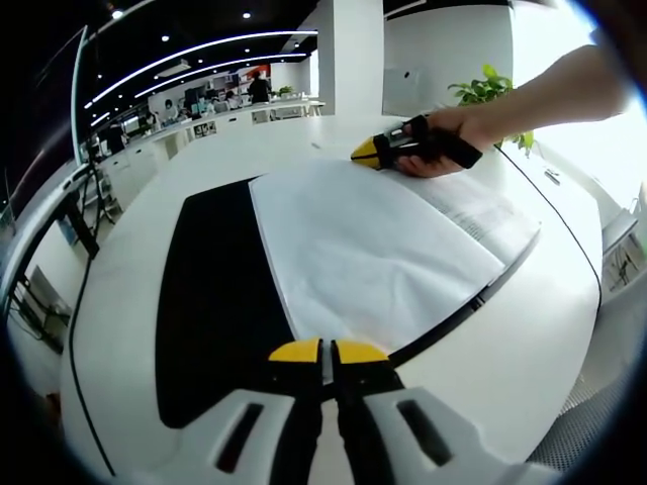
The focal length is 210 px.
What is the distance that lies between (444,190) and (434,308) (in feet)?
0.630

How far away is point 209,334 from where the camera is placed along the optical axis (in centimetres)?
12.4

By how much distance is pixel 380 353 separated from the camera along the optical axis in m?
0.089

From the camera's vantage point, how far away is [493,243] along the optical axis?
6.81 inches

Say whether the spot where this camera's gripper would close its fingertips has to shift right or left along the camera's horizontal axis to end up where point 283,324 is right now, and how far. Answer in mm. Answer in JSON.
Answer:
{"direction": "left", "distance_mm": 32}

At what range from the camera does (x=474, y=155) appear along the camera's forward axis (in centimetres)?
20.9

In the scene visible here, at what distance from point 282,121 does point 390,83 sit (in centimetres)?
310.4

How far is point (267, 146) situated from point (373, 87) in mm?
2797

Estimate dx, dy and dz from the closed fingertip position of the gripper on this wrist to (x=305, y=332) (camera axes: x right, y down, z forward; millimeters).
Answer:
(-17, -1, 11)

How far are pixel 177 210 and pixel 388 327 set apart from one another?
0.314m

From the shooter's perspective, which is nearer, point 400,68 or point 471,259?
point 471,259

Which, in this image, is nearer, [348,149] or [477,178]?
[477,178]

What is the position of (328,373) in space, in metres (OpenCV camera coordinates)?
(0.001, 0.076, 0.107)

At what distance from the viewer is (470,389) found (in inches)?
3.38

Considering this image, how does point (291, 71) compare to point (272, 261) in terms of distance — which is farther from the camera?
point (291, 71)

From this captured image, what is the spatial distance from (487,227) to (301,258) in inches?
8.15

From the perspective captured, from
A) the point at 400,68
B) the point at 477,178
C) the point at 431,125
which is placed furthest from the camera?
the point at 400,68

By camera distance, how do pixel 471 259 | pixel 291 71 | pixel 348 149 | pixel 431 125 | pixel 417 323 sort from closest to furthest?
1. pixel 417 323
2. pixel 471 259
3. pixel 431 125
4. pixel 348 149
5. pixel 291 71

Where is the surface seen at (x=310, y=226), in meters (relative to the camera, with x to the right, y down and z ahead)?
(-0.015, -0.015, 0.210)

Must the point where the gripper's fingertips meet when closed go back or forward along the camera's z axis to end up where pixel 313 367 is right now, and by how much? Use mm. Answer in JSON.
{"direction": "back", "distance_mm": 40}

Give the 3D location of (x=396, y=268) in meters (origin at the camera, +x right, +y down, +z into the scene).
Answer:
(0.056, 0.021, 0.162)

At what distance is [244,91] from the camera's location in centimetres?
367.4

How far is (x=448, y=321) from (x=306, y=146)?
45.4 centimetres

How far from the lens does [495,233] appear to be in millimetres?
183

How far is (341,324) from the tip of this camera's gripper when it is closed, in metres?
0.017

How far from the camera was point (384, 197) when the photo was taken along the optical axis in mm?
243

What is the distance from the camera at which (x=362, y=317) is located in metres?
0.133
